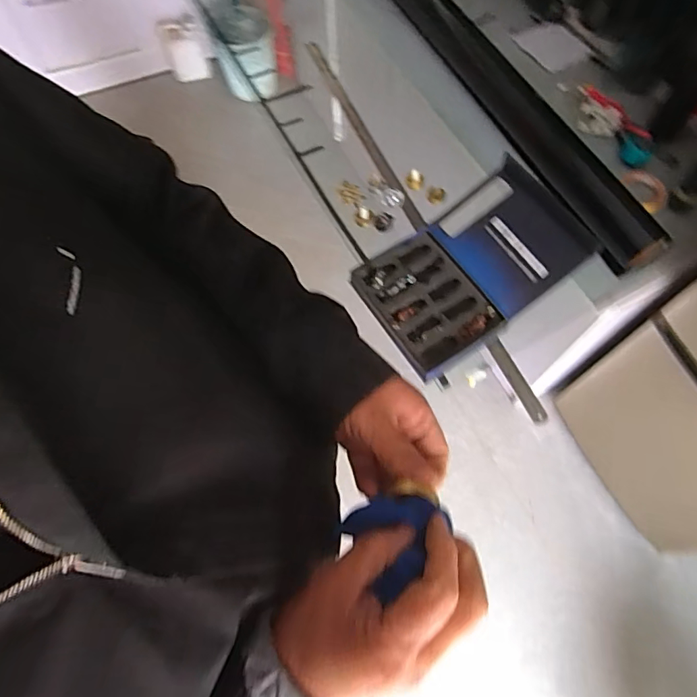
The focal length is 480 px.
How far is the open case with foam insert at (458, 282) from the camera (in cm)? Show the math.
Edge pixels: (385, 331), (557, 200)
True size: about 38.8 cm
Size in the image = sqrt((557 - 385)^2 + (331 - 200)^2) = 216 px
Depth = focal length * true size / size in the image = 480 * 38.8 / 216 = 86.2 cm
